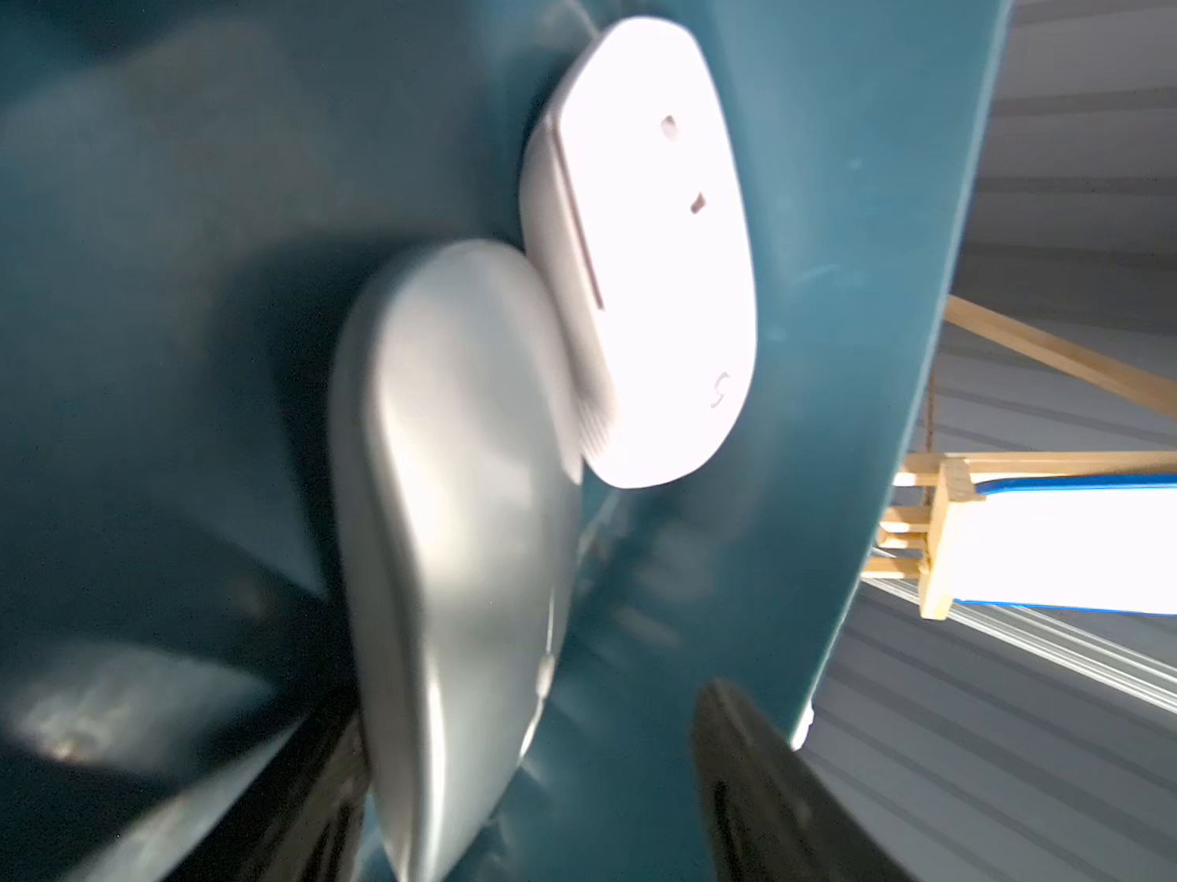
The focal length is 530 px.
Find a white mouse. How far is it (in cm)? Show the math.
Position in the image: (656, 267)
Edge pixels: (596, 44), (686, 474)
Apparent size = √((686 − 596)² + (474 − 44)²) = 439 px
True size ≈ 8.4 cm
Depth = focal length × true size / apparent size = 530 × 8.4 / 439 = 10.1 cm
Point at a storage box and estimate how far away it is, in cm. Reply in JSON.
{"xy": [101, 350], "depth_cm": 6.1}
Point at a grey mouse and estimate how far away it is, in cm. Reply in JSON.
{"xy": [451, 511], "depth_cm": 7.6}
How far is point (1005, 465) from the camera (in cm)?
25.9
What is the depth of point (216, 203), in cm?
6.6
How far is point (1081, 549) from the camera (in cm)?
29.6
